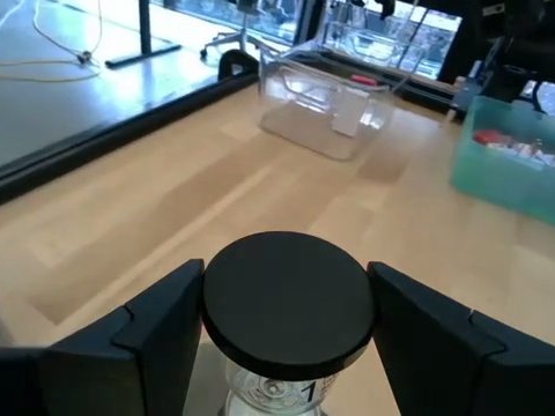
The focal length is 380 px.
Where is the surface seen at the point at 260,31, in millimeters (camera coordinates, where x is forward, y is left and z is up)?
(3439, 160, 1618)

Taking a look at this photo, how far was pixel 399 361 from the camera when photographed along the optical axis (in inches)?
3.39

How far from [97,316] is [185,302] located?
22.3 cm

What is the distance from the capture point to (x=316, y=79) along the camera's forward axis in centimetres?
49.7

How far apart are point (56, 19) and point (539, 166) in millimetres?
4071

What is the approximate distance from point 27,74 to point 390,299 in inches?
118.50

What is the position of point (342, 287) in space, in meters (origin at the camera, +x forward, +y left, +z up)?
(0.098, -0.017, -0.020)

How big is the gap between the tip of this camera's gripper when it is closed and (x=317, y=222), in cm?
28.7

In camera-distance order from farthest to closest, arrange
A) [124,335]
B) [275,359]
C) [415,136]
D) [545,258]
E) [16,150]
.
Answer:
[16,150] > [415,136] > [545,258] > [275,359] > [124,335]

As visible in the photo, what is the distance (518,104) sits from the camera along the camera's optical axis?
1.944ft

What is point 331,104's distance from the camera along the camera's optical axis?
1.736 feet

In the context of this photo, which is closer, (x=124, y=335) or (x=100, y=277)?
(x=124, y=335)

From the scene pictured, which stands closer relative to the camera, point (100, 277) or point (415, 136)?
point (100, 277)

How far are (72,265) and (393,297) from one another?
28.6 centimetres

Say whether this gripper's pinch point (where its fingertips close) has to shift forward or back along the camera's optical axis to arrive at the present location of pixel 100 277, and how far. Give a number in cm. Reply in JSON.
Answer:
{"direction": "forward", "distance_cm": 18.0}

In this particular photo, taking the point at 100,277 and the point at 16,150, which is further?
the point at 16,150

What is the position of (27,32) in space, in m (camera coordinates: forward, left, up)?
(2.926, 2.068, 1.449)

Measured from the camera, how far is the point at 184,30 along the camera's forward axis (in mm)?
3499

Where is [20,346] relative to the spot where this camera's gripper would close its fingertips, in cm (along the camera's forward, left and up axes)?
(12.8, 17.6, -7.3)

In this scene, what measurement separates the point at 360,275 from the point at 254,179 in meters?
0.337

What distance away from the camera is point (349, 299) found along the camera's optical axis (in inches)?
3.74

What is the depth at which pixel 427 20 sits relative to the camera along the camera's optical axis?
1.082 meters

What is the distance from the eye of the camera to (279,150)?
491mm

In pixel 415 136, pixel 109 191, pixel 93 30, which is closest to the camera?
pixel 109 191

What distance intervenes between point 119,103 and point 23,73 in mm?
760

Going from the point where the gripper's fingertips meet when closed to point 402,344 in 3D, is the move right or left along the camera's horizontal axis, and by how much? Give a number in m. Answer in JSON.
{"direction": "right", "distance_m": 0.026}

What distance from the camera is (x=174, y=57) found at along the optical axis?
3042mm
